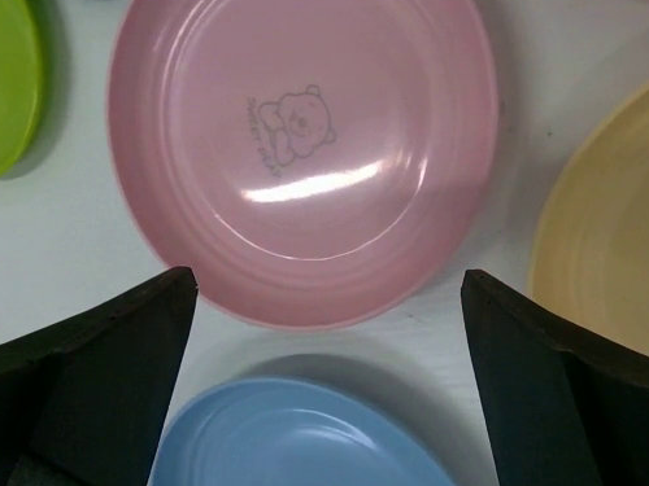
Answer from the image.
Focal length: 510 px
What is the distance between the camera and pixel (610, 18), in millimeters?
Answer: Estimated at 193 mm.
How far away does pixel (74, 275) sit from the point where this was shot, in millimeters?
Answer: The camera is 335 mm from pixel (74, 275).
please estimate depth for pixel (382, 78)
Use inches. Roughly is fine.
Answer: Looks like 9 in.
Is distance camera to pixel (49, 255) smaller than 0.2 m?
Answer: No.
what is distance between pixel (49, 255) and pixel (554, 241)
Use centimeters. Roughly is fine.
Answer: roughly 31 cm
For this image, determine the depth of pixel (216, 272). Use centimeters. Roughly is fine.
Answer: Depth: 28 cm.
